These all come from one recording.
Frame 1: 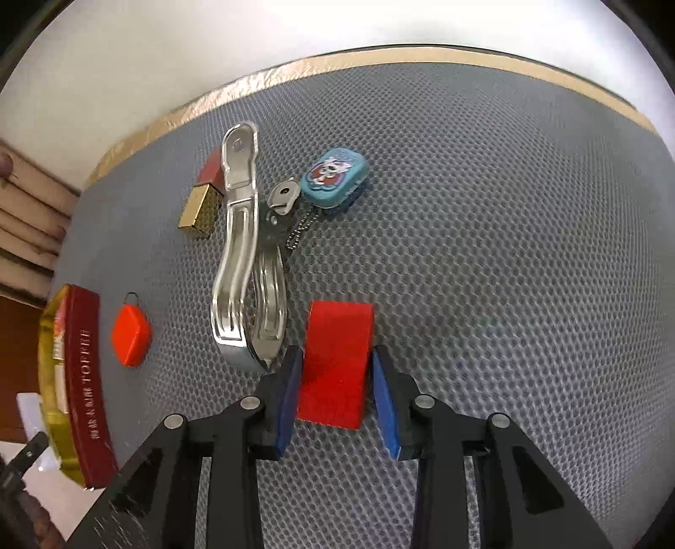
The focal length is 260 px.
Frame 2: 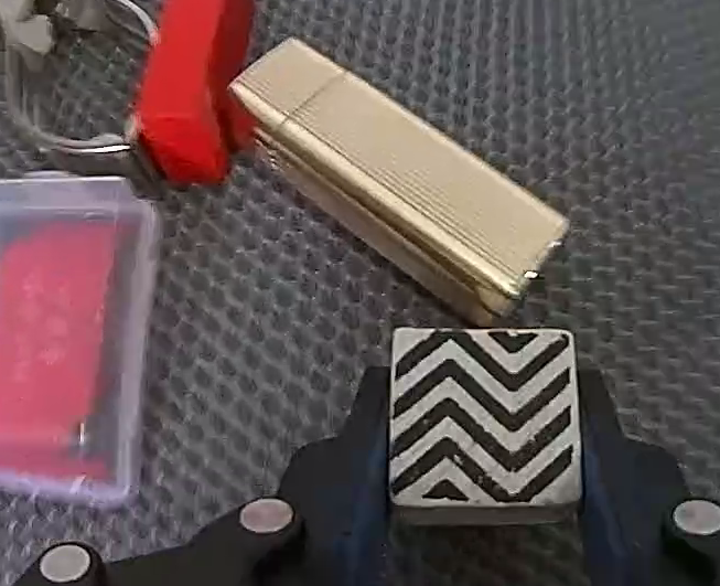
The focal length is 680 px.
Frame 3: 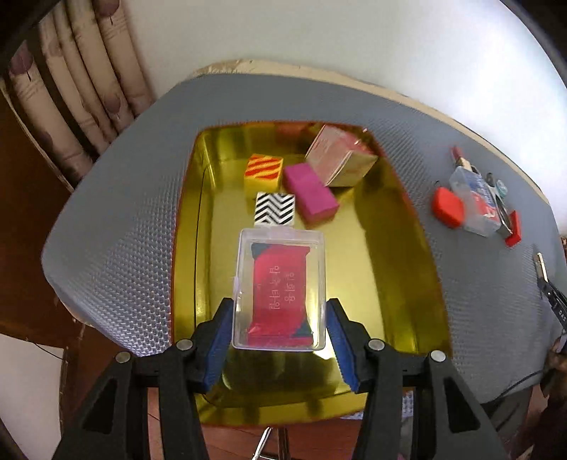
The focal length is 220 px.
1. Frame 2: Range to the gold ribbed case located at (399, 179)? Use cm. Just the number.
14.7
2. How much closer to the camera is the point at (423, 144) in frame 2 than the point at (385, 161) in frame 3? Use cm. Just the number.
2.4
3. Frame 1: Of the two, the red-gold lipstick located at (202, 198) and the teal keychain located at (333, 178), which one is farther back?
red-gold lipstick
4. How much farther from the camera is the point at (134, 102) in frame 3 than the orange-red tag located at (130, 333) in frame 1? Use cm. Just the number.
32.8
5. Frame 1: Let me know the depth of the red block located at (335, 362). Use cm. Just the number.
10.8
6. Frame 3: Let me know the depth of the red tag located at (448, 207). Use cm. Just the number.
19.1
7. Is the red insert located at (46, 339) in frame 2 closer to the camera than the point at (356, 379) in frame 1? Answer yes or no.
no
